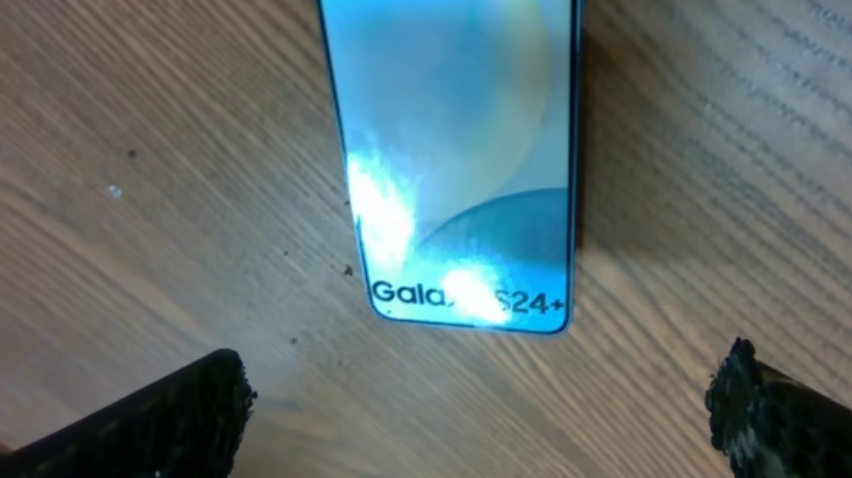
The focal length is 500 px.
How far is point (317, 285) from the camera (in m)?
0.199
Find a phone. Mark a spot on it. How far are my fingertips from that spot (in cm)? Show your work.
Where the fingertips would meet: pixel (484, 380), depth ≈ 9.5 cm
Phone: pixel (451, 3), depth ≈ 13.5 cm
Forward = object depth − fingertip depth = 13.5 − 9.5 = 4.0 cm
Right of the fingertips ≈ -0.9 cm
Down from the fingertips ≈ -8.9 cm
Total distance = √(forward² + right² + down²) = √(4.0² + (-0.9)² + (-8.9)²) = 9.8 cm
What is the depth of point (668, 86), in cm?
14.2
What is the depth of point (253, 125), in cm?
17.3
